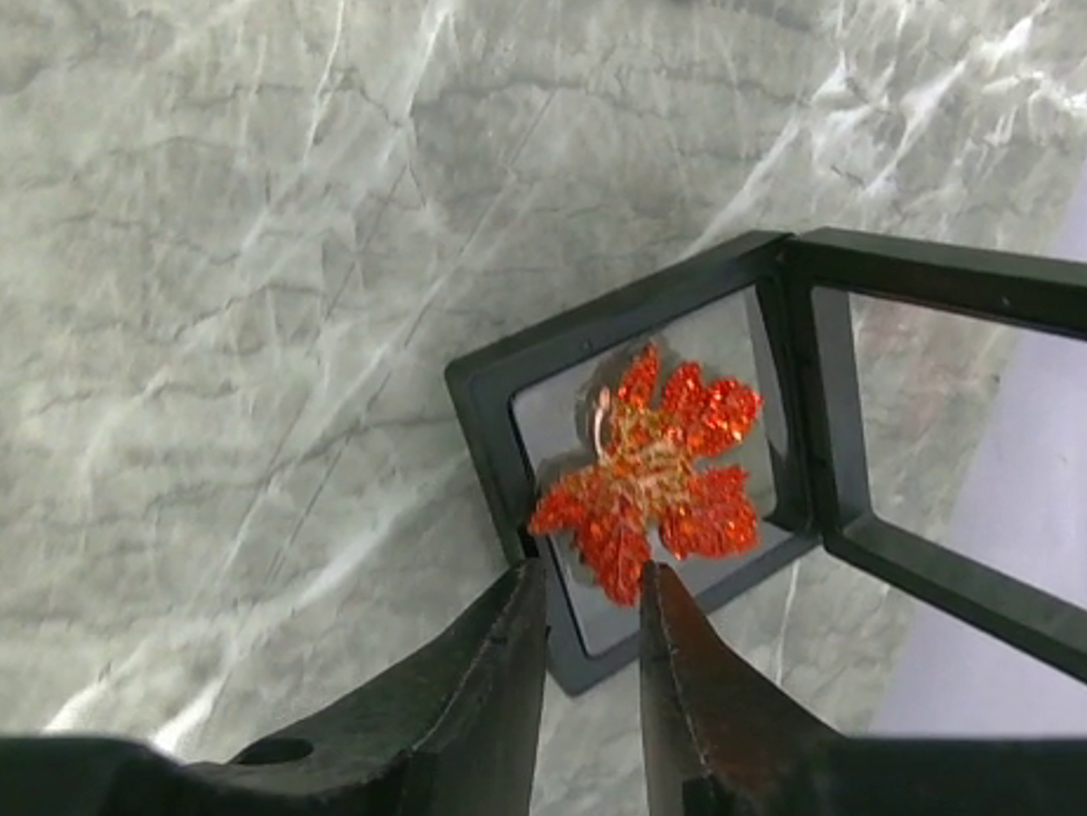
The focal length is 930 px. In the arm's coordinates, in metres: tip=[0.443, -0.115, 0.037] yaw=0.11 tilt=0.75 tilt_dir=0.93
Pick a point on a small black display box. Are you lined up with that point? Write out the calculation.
Small black display box: pixel (754, 309)
Going straight down, the gripper lands at: (546, 550)
Gap right in the picture ≈ 0.044 m
Gap up in the picture ≈ 0.037 m
Picture right, in the arm's axes = (cos(yaw), sin(yaw)) = (cos(0.11), sin(0.11)) = (0.994, 0.110)
Picture up, in the arm's axes = (-sin(yaw), cos(yaw)) = (-0.110, 0.994)
Move = gap right × picture right + gap up × picture up = 0.044 × (0.994, 0.110) + 0.037 × (-0.110, 0.994) = (0.040, 0.042) m
New position = tip + move = (0.443, -0.115) + (0.040, 0.042) = (0.483, -0.073) m
Length of the move = √(0.040² + 0.042²) = 0.058 m
Lined up (within 0.02 m)? 0.058 ≥ 0.02, so no
